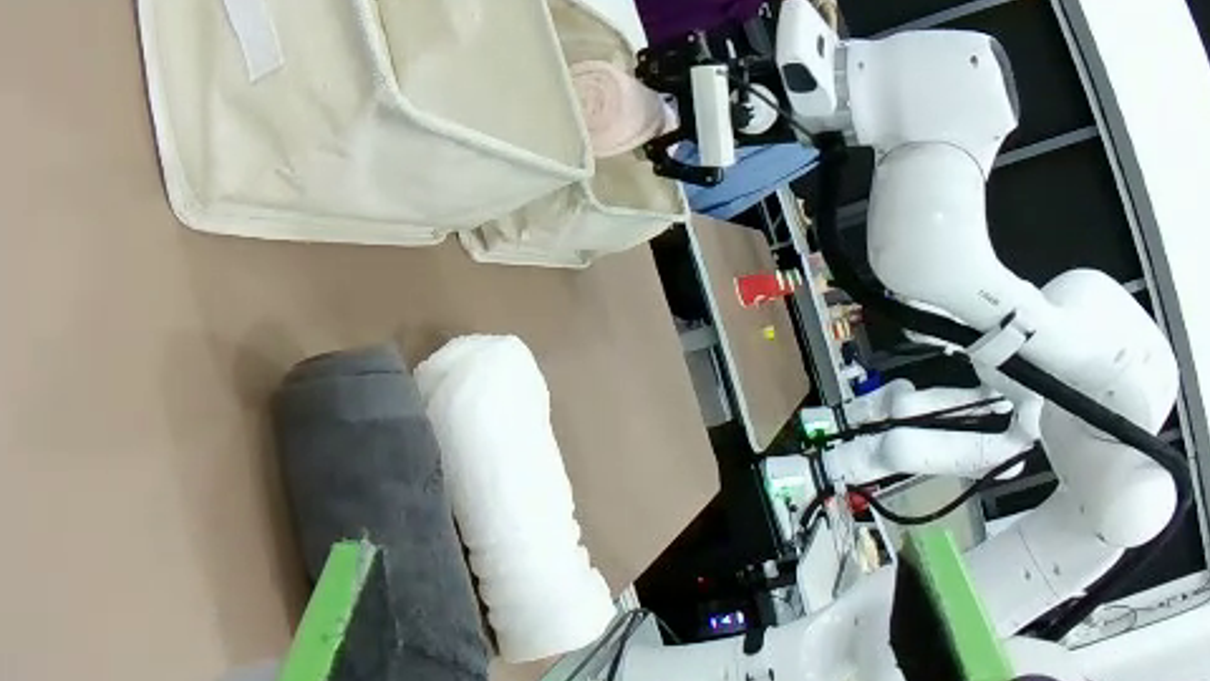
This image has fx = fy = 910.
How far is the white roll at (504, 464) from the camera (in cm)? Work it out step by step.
Real size ≈ 20.7 cm
Endpoints: (465, 336), (562, 652)
Size in the image = √((562 - 465)² + (652 - 336)²) = 331 px
Depth = focal length · real size / size in the image = 910 · 20.7 / 331 = 56.9 cm
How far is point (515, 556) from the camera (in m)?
0.55
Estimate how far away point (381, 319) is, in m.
0.57
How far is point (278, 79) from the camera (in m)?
0.40
